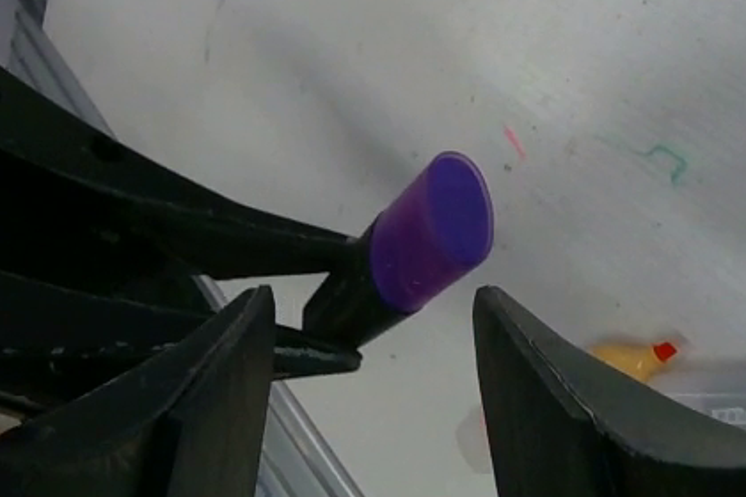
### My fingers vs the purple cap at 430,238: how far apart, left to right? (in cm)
right: 1.2 cm

